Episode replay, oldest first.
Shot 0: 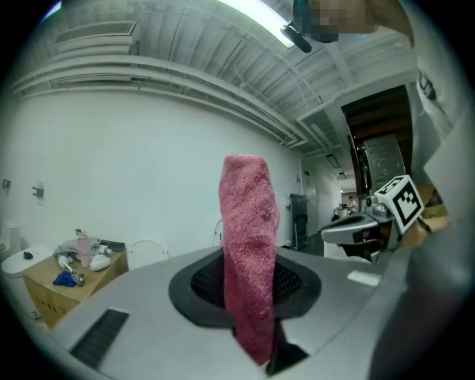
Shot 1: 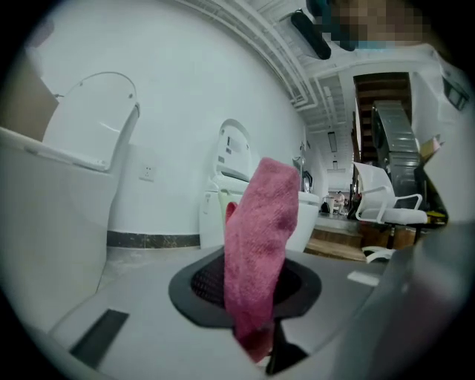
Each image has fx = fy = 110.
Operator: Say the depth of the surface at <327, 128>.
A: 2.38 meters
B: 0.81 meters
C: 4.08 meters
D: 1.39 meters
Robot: A
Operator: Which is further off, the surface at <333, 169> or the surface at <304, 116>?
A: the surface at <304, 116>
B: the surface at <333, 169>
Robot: B
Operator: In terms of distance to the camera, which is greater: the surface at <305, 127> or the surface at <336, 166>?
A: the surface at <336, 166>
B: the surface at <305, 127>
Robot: A
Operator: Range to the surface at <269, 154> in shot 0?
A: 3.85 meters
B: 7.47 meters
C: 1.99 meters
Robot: C
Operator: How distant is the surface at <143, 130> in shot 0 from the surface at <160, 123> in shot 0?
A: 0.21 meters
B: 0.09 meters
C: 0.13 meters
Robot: A
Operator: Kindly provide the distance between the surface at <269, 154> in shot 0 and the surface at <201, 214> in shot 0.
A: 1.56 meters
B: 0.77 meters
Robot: A
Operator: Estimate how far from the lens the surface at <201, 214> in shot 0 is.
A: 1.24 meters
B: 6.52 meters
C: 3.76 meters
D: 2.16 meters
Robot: A
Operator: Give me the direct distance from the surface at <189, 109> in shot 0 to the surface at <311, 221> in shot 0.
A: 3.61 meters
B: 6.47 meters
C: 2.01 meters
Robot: A
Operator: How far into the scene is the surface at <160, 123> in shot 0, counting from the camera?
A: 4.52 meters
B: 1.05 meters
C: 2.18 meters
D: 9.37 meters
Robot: B
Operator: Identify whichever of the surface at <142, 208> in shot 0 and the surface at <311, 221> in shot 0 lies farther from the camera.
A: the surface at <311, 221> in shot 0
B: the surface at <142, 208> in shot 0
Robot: A
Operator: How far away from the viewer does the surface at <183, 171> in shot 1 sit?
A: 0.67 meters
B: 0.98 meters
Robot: A
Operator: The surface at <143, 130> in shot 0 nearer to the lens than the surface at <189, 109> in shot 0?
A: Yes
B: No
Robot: A
